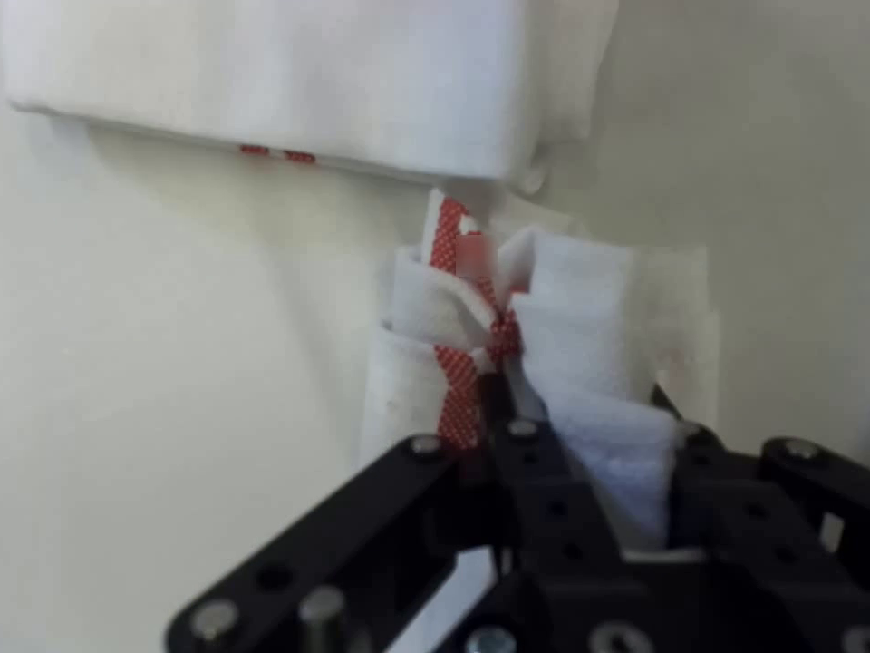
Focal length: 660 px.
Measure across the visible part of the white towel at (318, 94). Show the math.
Actual size ≈ 16.5 cm
Endpoints: (8, 94), (593, 94)
Size in the image = 593 - 8 = 585 px
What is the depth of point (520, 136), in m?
0.158
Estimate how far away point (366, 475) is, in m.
0.113
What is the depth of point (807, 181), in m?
0.168
